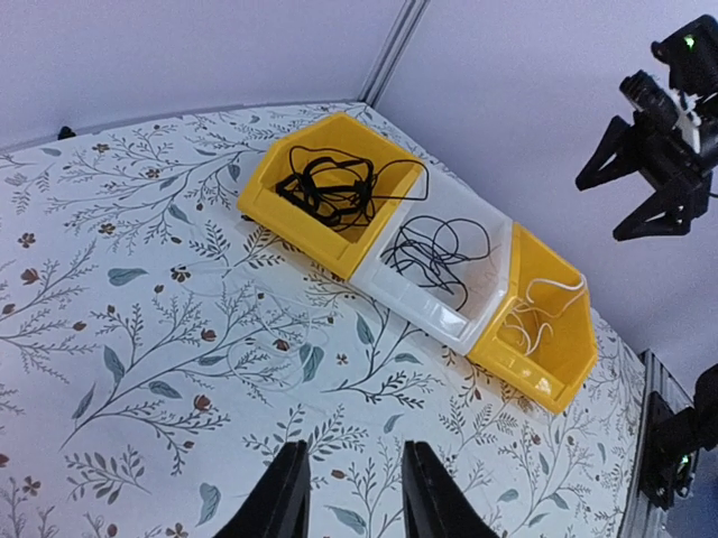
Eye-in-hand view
Which side edge of the image is the yellow bin at (577, 348) close to, right or left?
right

If this photo were flipped top-to-bottom, on which side would the yellow bin at (577, 348) appear, right or left?
right

